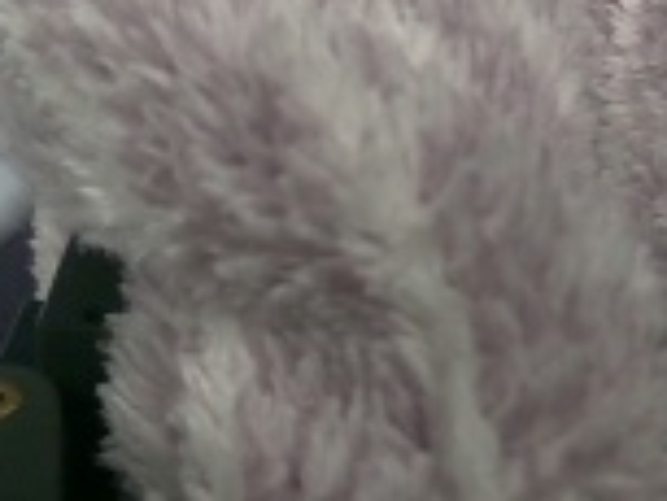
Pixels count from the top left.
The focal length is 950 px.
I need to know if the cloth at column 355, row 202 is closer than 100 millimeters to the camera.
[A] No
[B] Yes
B
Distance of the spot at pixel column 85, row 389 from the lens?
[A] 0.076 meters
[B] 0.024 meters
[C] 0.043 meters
A
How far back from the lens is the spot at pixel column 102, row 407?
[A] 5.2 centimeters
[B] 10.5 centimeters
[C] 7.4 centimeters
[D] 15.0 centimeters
C
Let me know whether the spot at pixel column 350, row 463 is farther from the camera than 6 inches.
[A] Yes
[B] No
B
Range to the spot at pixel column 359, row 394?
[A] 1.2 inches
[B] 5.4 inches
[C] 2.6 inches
C
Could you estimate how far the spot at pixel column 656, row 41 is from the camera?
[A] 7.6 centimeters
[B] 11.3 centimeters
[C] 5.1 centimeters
B
